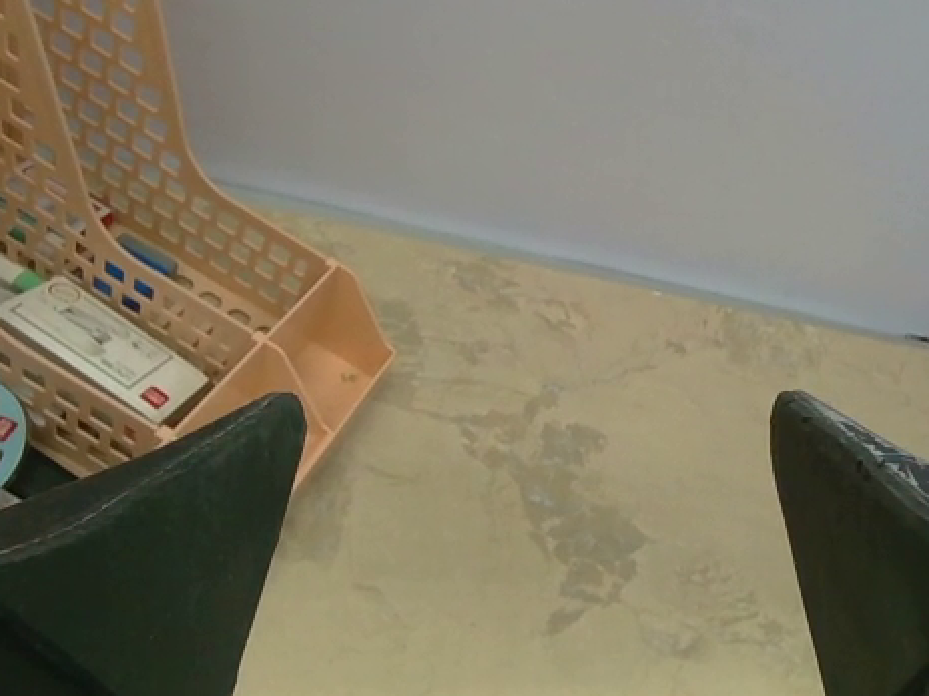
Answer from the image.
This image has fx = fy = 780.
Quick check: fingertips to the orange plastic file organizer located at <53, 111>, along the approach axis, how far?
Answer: approx. 25.6 cm
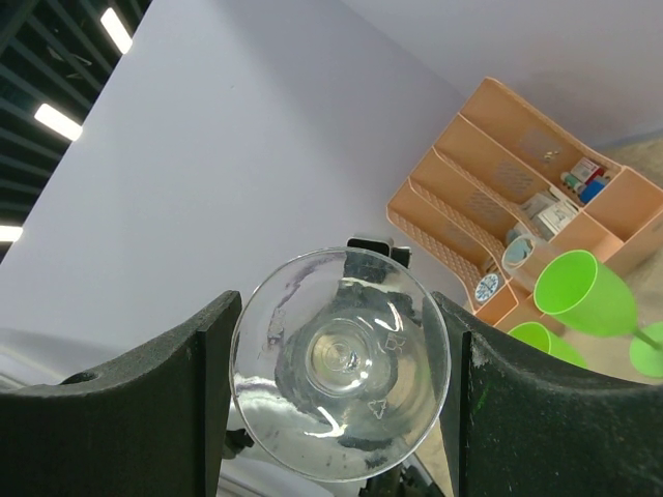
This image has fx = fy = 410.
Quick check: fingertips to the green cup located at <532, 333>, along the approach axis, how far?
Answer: approx. 14.4 cm
